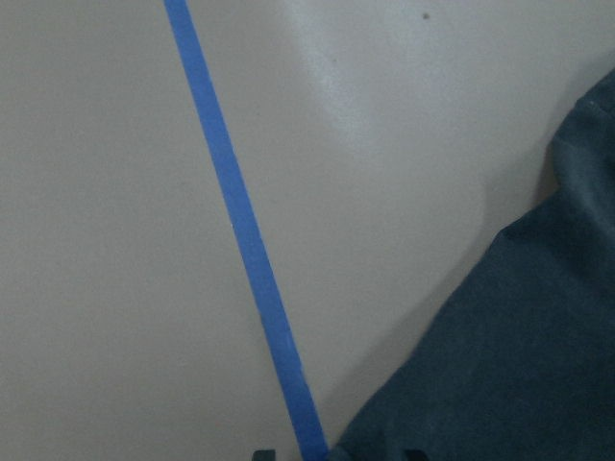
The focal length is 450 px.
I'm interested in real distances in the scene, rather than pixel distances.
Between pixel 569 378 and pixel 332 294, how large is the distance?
10.2cm

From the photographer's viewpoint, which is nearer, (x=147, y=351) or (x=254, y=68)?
(x=147, y=351)

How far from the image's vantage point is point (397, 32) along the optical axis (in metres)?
0.224

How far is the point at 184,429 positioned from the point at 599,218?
0.630 feet

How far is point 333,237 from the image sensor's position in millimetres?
188

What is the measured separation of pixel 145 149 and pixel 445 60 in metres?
0.150

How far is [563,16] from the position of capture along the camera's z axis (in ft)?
0.798

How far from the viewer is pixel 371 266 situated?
0.611ft

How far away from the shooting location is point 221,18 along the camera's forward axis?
0.212 m

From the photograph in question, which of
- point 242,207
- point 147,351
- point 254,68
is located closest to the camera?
point 147,351

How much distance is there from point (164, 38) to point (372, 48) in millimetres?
98

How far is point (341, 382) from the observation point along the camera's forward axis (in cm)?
17.1

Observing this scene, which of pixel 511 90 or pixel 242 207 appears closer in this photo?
pixel 242 207

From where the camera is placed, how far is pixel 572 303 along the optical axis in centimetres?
18.9

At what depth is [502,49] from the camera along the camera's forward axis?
230 millimetres

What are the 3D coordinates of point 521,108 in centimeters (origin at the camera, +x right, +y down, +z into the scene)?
(10.6, -6.2, 22.1)

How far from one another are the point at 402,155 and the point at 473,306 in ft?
0.241

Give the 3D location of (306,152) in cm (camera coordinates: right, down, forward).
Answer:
(-0.1, -3.6, 19.8)

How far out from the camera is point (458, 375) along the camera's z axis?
17.5 cm

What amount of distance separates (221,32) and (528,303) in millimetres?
183

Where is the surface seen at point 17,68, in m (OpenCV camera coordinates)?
(-0.125, -0.071, 0.191)

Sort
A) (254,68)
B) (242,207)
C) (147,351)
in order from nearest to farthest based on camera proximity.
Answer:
(147,351) → (242,207) → (254,68)
